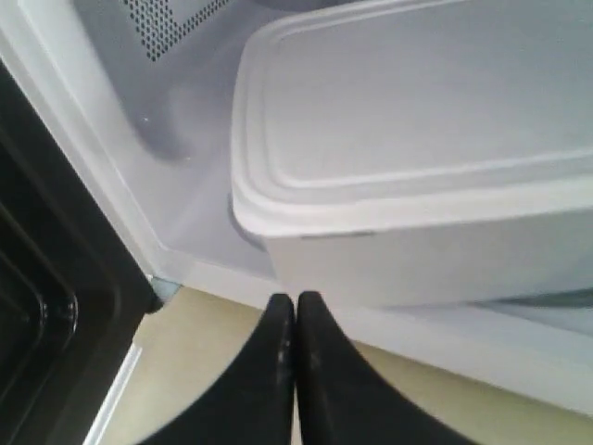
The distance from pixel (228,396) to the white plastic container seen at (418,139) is 10.8 cm.
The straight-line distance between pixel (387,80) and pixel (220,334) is 15.6 cm.
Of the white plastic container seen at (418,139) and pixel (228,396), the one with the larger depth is the white plastic container seen at (418,139).
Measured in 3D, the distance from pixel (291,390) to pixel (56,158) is 16.2 cm.
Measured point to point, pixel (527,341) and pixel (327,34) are 15.8 cm apart.
